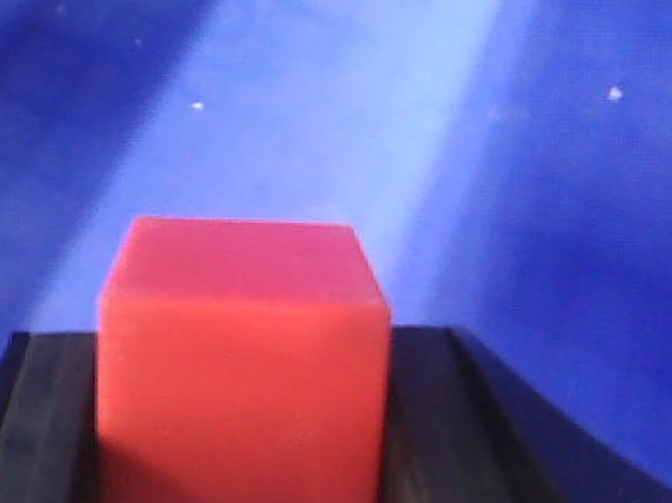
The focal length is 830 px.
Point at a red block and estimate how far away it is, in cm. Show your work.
Position in the image: (245, 331)
Edge pixels: (98, 384), (383, 395)
Size in the image = sqrt((383 - 98)^2 + (395 - 384)^2) = 285 px
Actual size: about 3.3 cm
Distance from the camera = focal length * actual size / size in the image = 830 * 3.3 / 285 = 9.6 cm
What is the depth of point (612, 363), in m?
0.315
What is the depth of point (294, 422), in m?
0.097
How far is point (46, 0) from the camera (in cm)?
36.7
